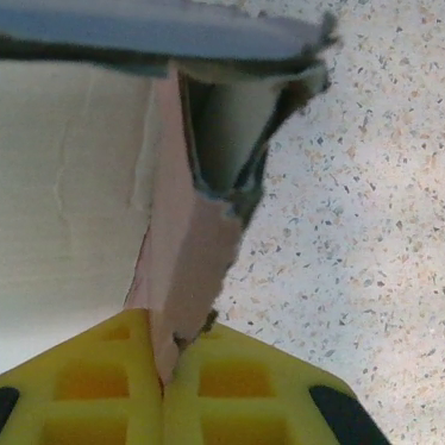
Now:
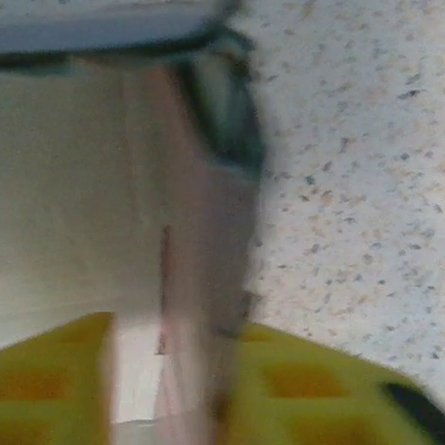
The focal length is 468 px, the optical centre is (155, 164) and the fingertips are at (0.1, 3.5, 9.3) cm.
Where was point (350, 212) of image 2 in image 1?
[273, 188]
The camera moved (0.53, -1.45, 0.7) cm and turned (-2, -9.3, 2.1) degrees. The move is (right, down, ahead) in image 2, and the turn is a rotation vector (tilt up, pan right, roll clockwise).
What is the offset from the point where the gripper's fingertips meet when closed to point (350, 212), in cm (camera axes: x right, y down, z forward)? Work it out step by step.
Same point in image 1: (273, 188)
Lens distortion: small
With the camera's turn undone = (273, 188) rotated by (2, 9.3, -2.1) degrees = (358, 166)
Shift in y = 166 - 212 = -46 px
Pixels from centre = 166 - 164 = 2 px
Depth = (focal length * move down - pixels from centre * move ahead) / shift = (468 * (-1.45) - 2 * 0.7) / (-46) = (-678.6 - 1.4) / (-46) = -680 / (-46) = 14.8 cm
Right of the camera = (x - centre x) * depth / focal length = (350 - 155) * 14.8 / 468 = 6.2 cm
Down from the camera = (y - centre y) * depth / focal length = (212 - 164) * 14.8 / 468 = 1.5 cm
From the fingertips = (right, down, depth) - fingertips = (6.2, 1.5, 14.8) - (0.1, 3.5, 9.3) = (6.1, -2.0, 5.5) cm
Between the fingers? no
